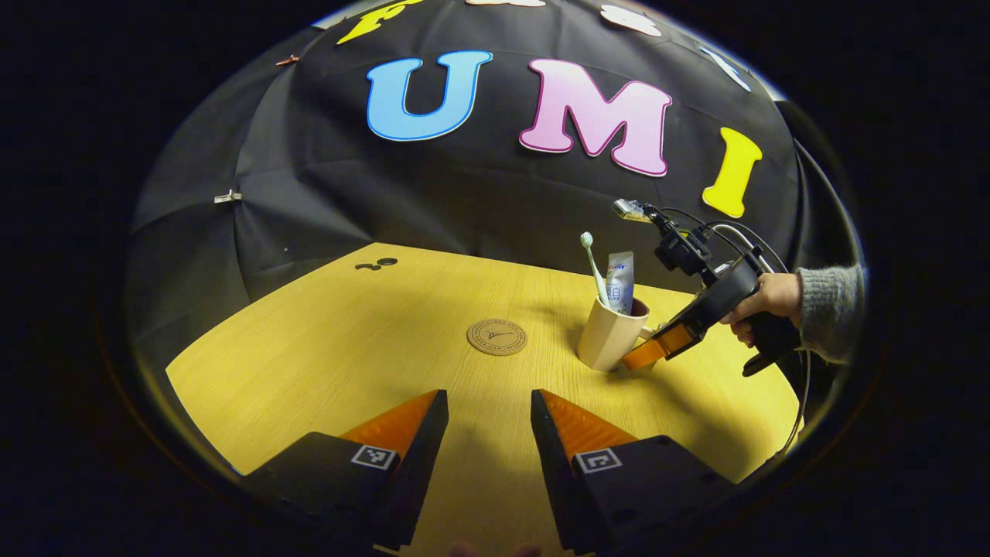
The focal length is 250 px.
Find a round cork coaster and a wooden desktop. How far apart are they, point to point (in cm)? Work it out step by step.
Round cork coaster: at (496, 337), depth ≈ 35.8 cm
Wooden desktop: at (348, 348), depth ≈ 28.5 cm
Gap in the image plane ≈ 20.4 cm
Depth gap = 35.8 − 28.5 = 7.3 cm
Distance = √(gap in the image plane² + depth gap²) = √(20.4² + 7.3²) = 21.7 cm
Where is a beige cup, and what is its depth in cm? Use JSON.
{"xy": [607, 340], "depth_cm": 28.4}
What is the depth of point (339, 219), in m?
0.609
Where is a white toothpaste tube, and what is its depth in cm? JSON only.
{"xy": [619, 280], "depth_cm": 30.3}
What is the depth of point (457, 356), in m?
0.312
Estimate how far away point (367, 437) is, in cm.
8.4
